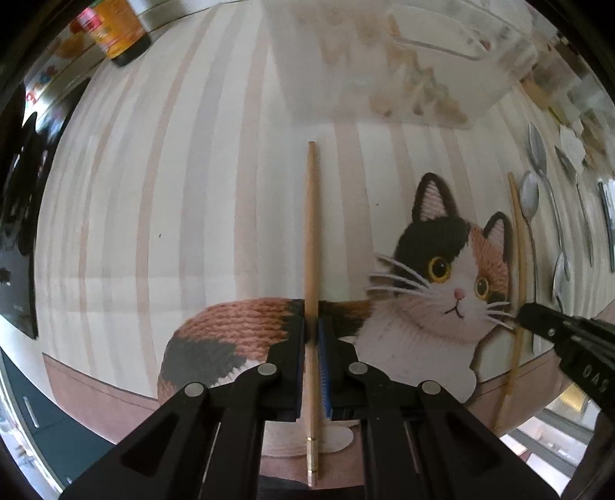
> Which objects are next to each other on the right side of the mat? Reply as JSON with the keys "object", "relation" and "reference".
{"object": "metal spoons", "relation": "next to", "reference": "wooden stick on the right"}
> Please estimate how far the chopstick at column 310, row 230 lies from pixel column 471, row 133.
149 mm
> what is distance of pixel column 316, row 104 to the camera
131 mm
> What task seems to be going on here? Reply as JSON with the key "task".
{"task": "picking up or placing a thin wooden stick with the gripper"}
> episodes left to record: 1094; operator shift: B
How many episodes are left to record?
There are 1094 episodes left to record.
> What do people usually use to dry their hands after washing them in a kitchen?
A kitchen towel
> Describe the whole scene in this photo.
A black gripper reaches over a striped place mat with a picture of a calico cat on it. A thin wooden stick stands out in the middle, with another stick and some metal spoons off to the right. A translucent plastic container sits at the top of the view.
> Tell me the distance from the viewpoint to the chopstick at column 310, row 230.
124 mm
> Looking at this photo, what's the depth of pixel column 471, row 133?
130 mm
